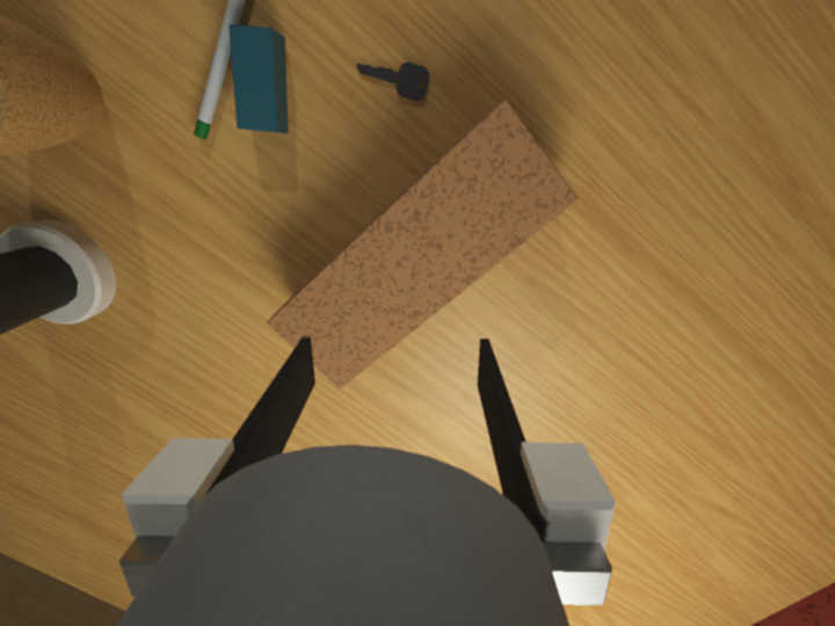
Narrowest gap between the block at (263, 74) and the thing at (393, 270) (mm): 90 millimetres
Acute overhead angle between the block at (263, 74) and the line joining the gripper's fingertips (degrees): 85 degrees
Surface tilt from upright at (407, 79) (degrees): 90 degrees
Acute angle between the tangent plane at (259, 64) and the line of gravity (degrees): 90 degrees
